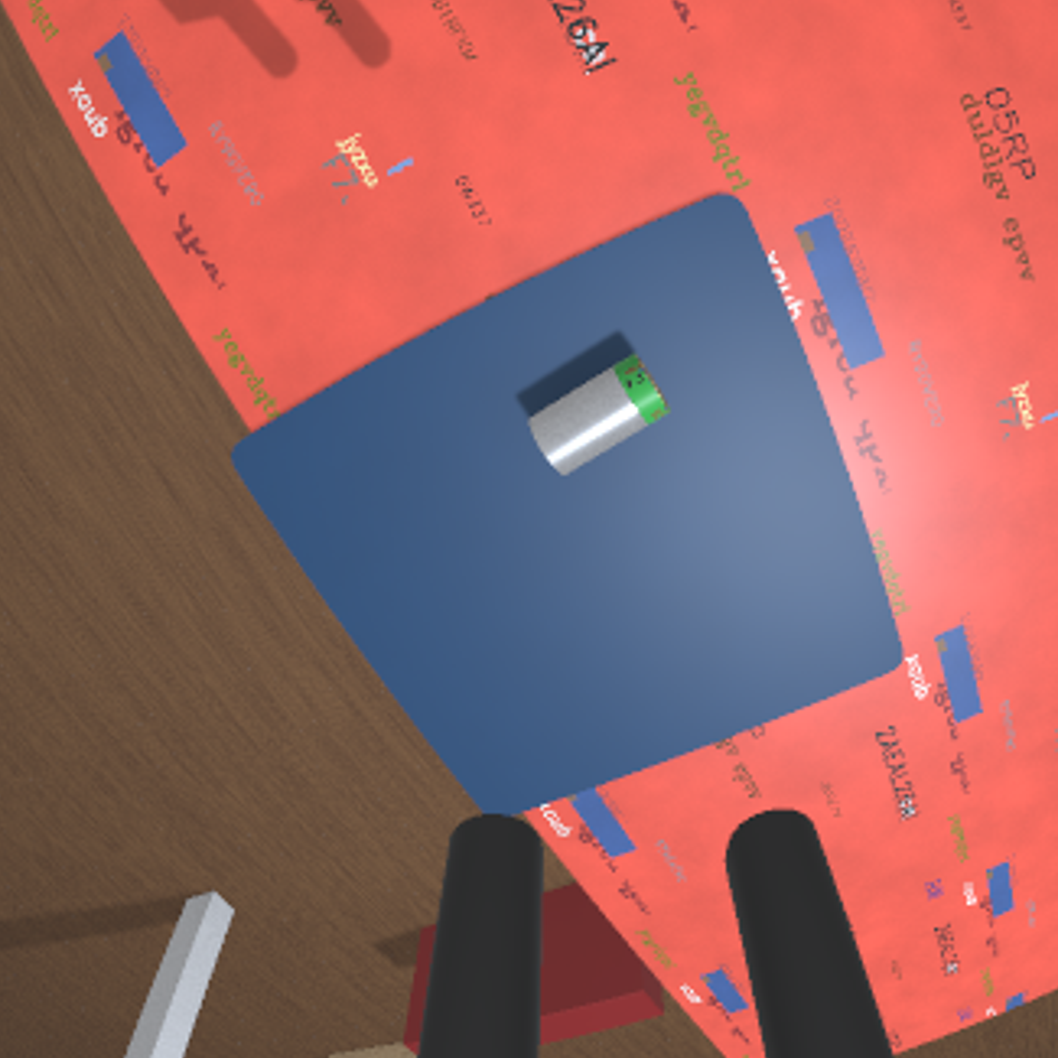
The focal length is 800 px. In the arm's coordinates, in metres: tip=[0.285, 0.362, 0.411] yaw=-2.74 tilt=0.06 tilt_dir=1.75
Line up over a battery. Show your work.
Battery: at (597, 415)
Where the gripper would land: (593, 354)
Error right in the picture ≈ 0.001 m
Error up in the picture ≈ -0.022 m
Picture right, in the arm's axes = (cos(yaw), sin(yaw)) = (cos(-2.74), sin(-2.74)) = (-0.920, -0.391)
Picture up, in the arm's axes = (-sin(yaw), cos(yaw)) = (0.391, -0.920)
Move = error right · picture right + error up · picture up = 0.001 · (-0.920, -0.391) + (-0.022) · (0.391, -0.920) = (-0.010, 0.020) m
Goal = tip + move = (0.285, 0.362) + (-0.010, 0.020) = (0.275, 0.382) m
Distance to move = √((-0.010)² + 0.020²) = 0.022 m
Lined up to begin with (within 0.02 m)? 0.022 ≥ 0.02, so no
